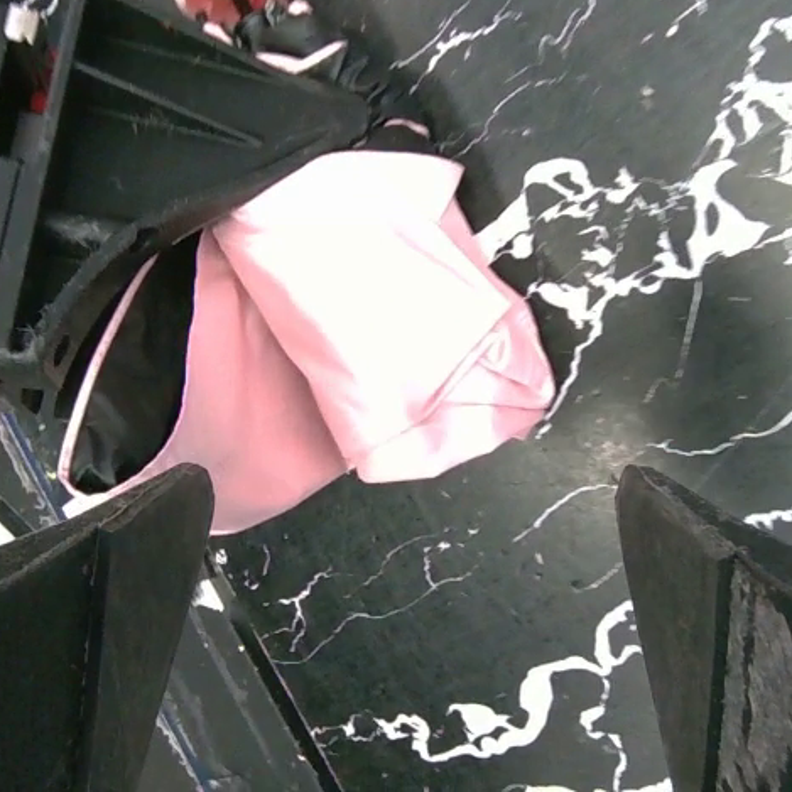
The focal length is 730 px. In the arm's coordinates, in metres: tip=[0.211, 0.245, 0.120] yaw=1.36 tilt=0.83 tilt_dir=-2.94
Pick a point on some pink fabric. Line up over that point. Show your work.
Pink fabric: at (370, 370)
Going straight down, the gripper lands at: (516, 425)
Error right in the image ≈ -0.034 m
Error up in the image ≈ 0.017 m
Image right, in the arm's axes = (cos(yaw), sin(yaw)) = (cos(1.36), sin(1.36)) = (0.209, 0.978)
Image up, in the arm's axes = (-sin(yaw), cos(yaw)) = (-0.978, 0.209)
Move = error right × image right + error up × image up = -0.034 × (0.209, 0.978) + 0.017 × (-0.978, 0.209) = (-0.024, -0.030) m
Target = tip + move = (0.211, 0.245) + (-0.024, -0.030) = (0.187, 0.215) m
Length of the move = √((-0.024)² + (-0.030)²) = 0.038 m
Lined up to begin with (within 0.02 m)? 0.038 ≥ 0.02, so no
